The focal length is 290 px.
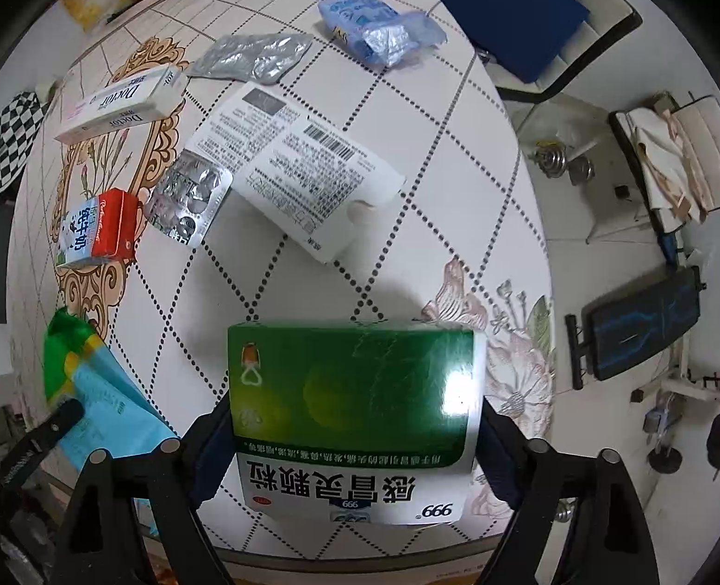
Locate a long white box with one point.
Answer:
(120, 105)

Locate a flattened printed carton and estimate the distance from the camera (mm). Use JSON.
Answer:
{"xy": [300, 165], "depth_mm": 154}

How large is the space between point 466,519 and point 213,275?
0.241 m

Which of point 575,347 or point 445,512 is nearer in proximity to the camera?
point 445,512

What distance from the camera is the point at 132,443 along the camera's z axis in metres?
0.151

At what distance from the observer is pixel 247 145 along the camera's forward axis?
15.5cm

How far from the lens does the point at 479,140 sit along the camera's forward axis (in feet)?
0.539

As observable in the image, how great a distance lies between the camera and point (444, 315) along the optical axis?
0.160 meters

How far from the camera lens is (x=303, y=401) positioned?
77mm

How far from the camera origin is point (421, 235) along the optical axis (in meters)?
0.161

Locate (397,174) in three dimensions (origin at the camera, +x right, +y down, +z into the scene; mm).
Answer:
(21, -68, 154)

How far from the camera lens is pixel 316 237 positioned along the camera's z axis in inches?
6.03

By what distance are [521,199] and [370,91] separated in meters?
0.128

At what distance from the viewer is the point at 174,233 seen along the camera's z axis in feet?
0.508

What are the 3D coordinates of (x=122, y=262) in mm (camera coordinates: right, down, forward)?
(-178, -26, 158)

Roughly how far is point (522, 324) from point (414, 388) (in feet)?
0.398

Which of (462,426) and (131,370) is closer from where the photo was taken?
(462,426)

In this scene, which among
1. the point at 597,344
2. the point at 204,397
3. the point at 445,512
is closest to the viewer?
the point at 445,512

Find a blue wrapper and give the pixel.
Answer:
[379,27]
